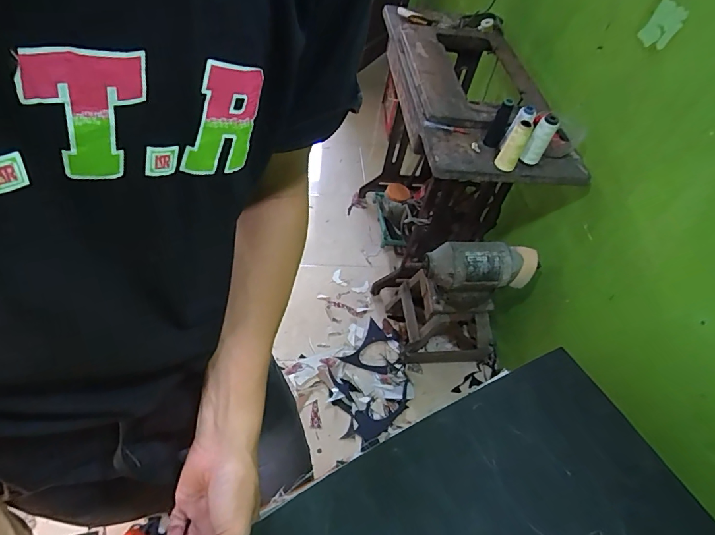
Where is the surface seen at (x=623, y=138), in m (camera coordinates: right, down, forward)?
(0.618, -0.301, 0.981)

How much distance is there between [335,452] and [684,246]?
3.226 ft

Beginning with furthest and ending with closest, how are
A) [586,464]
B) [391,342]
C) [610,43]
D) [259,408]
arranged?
[391,342], [610,43], [586,464], [259,408]

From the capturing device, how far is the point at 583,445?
567mm

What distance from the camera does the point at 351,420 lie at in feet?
4.133

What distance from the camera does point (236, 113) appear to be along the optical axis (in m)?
0.239

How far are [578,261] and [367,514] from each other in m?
0.908

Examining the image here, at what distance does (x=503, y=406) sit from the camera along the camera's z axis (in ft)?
1.921

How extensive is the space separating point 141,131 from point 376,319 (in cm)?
133.4

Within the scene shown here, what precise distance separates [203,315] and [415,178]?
1.548 metres

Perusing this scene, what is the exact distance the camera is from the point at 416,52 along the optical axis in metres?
1.184

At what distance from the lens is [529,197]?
4.364 ft

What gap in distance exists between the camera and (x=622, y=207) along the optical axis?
939 mm

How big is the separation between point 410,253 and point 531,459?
2.963 feet

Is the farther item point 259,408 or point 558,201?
point 558,201

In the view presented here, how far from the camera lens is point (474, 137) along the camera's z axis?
40.28 inches

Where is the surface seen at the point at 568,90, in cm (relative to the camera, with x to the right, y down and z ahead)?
(58.5, -49.0, 117.0)

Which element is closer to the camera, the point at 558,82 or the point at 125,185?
the point at 125,185

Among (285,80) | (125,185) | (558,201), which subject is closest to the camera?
(125,185)

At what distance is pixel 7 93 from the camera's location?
16.7 cm

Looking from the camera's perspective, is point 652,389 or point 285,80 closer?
point 285,80

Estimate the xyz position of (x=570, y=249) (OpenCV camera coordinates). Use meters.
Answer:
(0.576, -0.049, 1.142)

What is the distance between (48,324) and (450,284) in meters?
0.935
